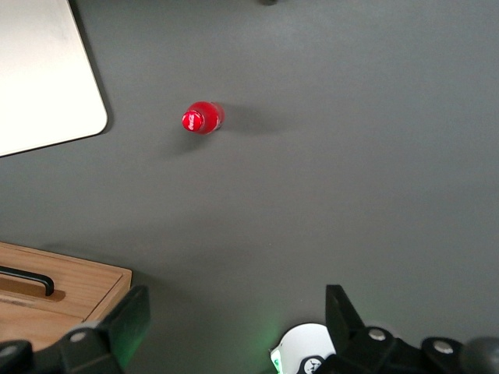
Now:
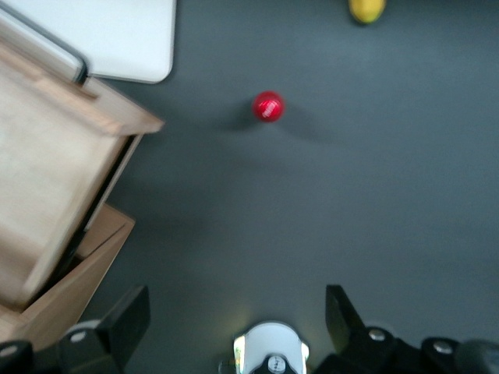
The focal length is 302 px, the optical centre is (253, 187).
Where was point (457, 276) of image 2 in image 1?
[473, 214]
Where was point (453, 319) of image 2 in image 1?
[487, 259]
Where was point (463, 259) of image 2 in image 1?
[472, 194]
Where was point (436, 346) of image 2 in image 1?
on the gripper
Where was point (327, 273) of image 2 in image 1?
[337, 257]
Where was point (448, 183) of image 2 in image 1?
[424, 123]
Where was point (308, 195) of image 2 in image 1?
[286, 186]
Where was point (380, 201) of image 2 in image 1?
[361, 167]
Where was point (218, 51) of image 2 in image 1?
[145, 81]
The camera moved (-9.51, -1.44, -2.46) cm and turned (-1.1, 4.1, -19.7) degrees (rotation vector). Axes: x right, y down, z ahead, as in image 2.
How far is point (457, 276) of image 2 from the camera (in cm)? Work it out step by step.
Same point in image 1: (473, 214)
Lens distortion: small
With the camera's turn undone = (473, 214) rotated by (1.1, -4.1, 19.7) degrees = (422, 273)
Parallax in x = 422 - 457 = -35 px
Pixels from centre = 422 - 253 = 169 px
Depth = (focal length · move right - pixels from centre · move ahead) / parallax = (302 · (-9.51) - 169 · (-2.46)) / (-35) = (-2872.02 - (-415.74)) / (-35) = -2456.28 / (-35) = 70.2 cm
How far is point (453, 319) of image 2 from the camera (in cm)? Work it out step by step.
Same point in image 1: (487, 259)
Lens distortion: small
With the camera's turn undone = (487, 259) rotated by (1.1, -4.1, 19.7) degrees = (419, 317)
Parallax in x = 419 - 453 = -34 px
Pixels from centre = 419 - 253 = 166 px
Depth = (focal length · move right - pixels from centre · move ahead) / parallax = (302 · (-9.51) - 166 · (-2.46)) / (-34) = (-2872.02 - (-408.36)) / (-34) = -2463.66 / (-34) = 72.5 cm
